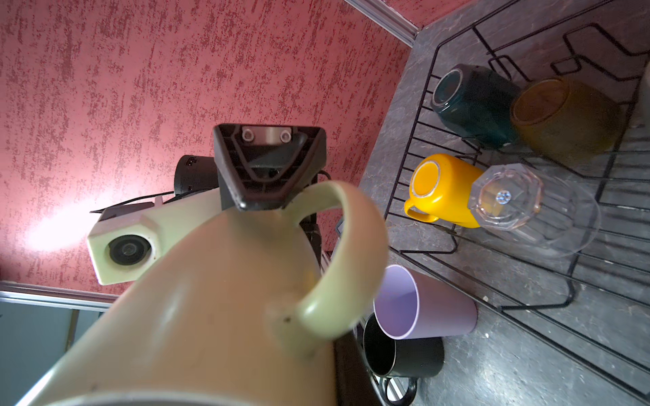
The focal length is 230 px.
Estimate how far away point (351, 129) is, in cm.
75.6
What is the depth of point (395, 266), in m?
0.323
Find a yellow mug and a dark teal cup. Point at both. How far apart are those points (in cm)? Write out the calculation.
Yellow mug: pixel (443, 178), depth: about 29.0 cm
Dark teal cup: pixel (472, 97), depth: about 28.3 cm
Offset in the image plane: about 9.9 cm
Depth offset = 29.0 - 28.3 = 0.7 cm
Straight-line distance = sqrt(offset in the image plane^2 + depth offset^2) = sqrt(9.9^2 + 0.7^2) = 9.9 cm
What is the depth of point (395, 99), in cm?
67.8
